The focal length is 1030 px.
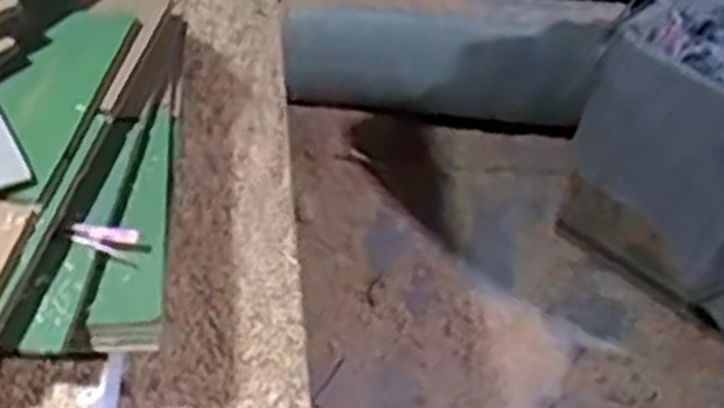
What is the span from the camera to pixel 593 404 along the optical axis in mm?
2022

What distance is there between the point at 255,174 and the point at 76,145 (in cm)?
26.7

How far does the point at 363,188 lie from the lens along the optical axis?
92.77 inches

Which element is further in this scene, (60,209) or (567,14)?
(567,14)

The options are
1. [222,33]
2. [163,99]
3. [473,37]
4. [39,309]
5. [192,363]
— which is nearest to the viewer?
[39,309]

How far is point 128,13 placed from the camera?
2.887ft

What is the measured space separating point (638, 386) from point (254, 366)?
1351mm

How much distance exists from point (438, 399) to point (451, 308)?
22.7 centimetres

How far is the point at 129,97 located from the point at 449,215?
1632 millimetres

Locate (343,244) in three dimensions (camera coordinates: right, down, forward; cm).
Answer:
(-4.4, 8.6, 221.3)

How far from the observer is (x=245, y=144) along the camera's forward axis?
3.292 feet

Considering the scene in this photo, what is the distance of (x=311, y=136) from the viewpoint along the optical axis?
242.1 centimetres

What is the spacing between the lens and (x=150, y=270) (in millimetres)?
702

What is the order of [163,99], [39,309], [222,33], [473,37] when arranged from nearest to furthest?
1. [39,309]
2. [163,99]
3. [222,33]
4. [473,37]

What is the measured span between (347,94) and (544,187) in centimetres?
54.1

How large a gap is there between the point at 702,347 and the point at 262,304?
4.708 feet

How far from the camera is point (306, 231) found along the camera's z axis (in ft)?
7.22

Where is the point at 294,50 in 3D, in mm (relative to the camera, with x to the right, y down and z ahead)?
(-170, -381, 2571)

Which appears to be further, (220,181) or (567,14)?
(567,14)

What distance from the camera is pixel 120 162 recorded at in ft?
2.53

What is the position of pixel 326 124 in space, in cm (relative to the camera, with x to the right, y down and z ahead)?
(-8.9, -18.7, 245.3)

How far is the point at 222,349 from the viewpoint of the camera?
31.03 inches

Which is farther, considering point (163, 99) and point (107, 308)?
point (163, 99)
